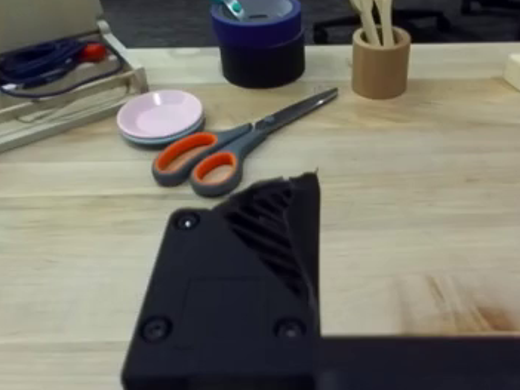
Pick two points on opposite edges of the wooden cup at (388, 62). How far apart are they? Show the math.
Real span ≈ 5.6 cm
Edge pixels: (354, 62), (408, 63)
Span in the image = sqrt((408 - 354)^2 + (63 - 62)^2) = 54 px
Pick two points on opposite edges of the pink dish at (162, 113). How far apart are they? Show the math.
Real span ≈ 7.9 cm
Edge pixels: (117, 114), (200, 114)
Span in the image = 200 - 117 = 83 px
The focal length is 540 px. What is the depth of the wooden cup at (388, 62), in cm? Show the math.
Distance from the camera = focal length * real span / span in the image = 540 * 5.6 / 54 = 56.0 cm
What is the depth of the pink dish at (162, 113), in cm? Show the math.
Distance from the camera = focal length * real span / span in the image = 540 * 7.9 / 83 = 51.4 cm
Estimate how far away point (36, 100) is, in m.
0.507
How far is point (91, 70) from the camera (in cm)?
56.6
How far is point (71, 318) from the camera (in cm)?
35.0
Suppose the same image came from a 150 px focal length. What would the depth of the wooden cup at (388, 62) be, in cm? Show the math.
Distance from the camera = focal length * real span / span in the image = 150 * 5.6 / 54 = 15.6 cm
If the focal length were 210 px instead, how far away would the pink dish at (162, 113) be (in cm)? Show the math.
Distance from the camera = focal length * real span / span in the image = 210 * 7.9 / 83 = 20.0 cm
